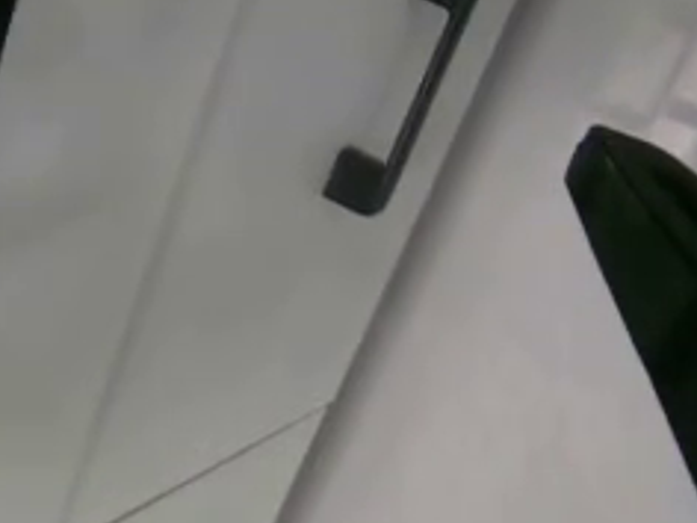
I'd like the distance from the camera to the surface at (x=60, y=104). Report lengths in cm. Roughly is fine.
19 centimetres

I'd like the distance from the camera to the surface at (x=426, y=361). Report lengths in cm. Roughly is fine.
57 centimetres

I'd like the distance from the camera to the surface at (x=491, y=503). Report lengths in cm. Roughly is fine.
56 centimetres

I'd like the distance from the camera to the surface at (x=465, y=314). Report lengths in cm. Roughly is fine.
55 centimetres

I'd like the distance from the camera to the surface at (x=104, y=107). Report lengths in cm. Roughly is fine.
21 centimetres

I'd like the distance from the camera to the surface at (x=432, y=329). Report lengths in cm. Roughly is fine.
56 centimetres

